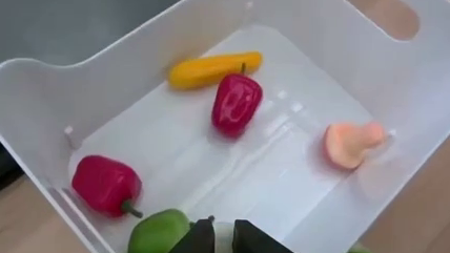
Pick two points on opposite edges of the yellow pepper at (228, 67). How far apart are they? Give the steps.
True size: about 6.5 cm
Edge pixels: (167, 79), (262, 61)
Size in pixels = sqrt((262 - 167)^2 + (79 - 61)^2) = 97 px
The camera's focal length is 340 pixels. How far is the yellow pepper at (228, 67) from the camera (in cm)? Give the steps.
Distance = focal length * true size / size in pixels = 340 * 6.5 / 97 = 22.8 cm
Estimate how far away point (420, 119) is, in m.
0.18
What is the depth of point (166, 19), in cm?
18.0
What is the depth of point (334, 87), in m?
0.23
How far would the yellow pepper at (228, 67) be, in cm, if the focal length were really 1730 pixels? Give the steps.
Distance = focal length * true size / size in pixels = 1730 * 6.5 / 97 = 115.9 cm
